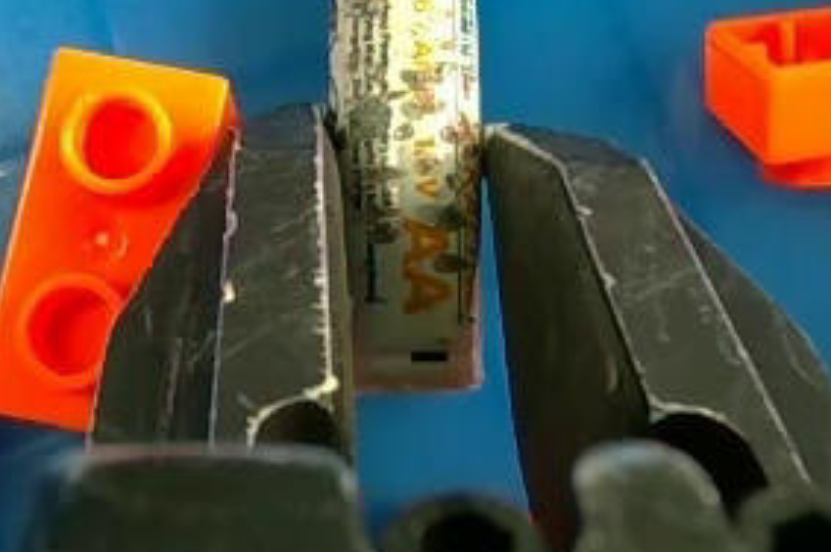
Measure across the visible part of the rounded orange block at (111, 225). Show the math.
Actual size ≈ 3.4 cm
Endpoints: (64, 426), (149, 66)
Size in pixels = √((149 − 64)² + (426 − 66)²) = 370 px
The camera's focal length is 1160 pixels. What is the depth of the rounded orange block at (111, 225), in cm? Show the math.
Distance = focal length × actual size ÷ size in pixels = 1160 × 3.4 ÷ 370 = 10.7 cm
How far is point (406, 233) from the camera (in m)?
0.105
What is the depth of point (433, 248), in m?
0.105
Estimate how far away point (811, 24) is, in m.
0.119
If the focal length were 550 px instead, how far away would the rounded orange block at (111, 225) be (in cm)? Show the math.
Distance = focal length × actual size ÷ size in pixels = 550 × 3.4 ÷ 370 = 5.1 cm
